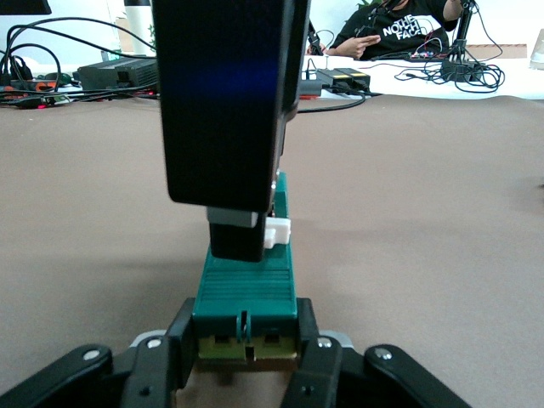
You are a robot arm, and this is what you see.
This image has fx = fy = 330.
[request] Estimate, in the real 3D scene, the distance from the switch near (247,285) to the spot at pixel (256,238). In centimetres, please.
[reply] That's roughly 3.0 centimetres.
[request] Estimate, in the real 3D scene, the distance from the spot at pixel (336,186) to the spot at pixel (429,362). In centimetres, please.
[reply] That's roughly 17.6 centimetres.
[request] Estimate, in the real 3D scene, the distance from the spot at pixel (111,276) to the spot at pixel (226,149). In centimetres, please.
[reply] That's roughly 14.5 centimetres.
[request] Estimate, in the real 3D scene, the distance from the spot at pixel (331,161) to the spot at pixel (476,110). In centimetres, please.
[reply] That's roughly 33.5 centimetres.
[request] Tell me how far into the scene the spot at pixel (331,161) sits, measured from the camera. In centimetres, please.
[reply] Estimated at 34.7 centimetres.
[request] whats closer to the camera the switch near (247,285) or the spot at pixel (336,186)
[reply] The switch near (247,285) is nearer.
